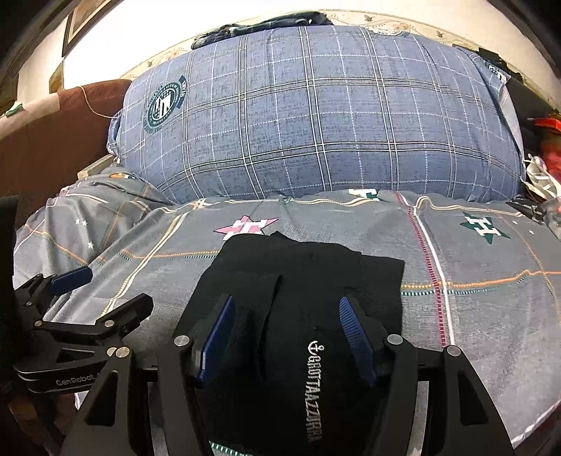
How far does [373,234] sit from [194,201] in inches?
15.37

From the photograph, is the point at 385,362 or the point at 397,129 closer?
the point at 385,362

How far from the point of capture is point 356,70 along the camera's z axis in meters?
0.341

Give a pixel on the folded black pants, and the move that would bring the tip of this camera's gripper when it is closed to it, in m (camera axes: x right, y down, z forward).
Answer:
(301,316), offset (0.009, 0.011, 0.004)

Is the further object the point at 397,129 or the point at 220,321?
the point at 397,129

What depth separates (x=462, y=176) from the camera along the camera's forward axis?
0.363 m

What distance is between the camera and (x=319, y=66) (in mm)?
351

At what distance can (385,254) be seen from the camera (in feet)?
0.771

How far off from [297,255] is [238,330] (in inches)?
2.83

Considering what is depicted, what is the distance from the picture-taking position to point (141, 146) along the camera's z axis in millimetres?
458

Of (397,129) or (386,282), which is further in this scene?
(397,129)

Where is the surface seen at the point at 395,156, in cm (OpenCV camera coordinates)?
(23.0, -17.8, 38.5)

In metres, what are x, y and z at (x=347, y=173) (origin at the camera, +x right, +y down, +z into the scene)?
(0.130, -0.144, 0.422)

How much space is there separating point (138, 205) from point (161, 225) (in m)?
0.129

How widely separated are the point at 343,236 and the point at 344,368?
0.191 metres

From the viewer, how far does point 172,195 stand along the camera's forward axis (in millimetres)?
500

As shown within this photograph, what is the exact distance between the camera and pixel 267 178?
0.450 meters

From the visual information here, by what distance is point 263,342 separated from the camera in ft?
0.405
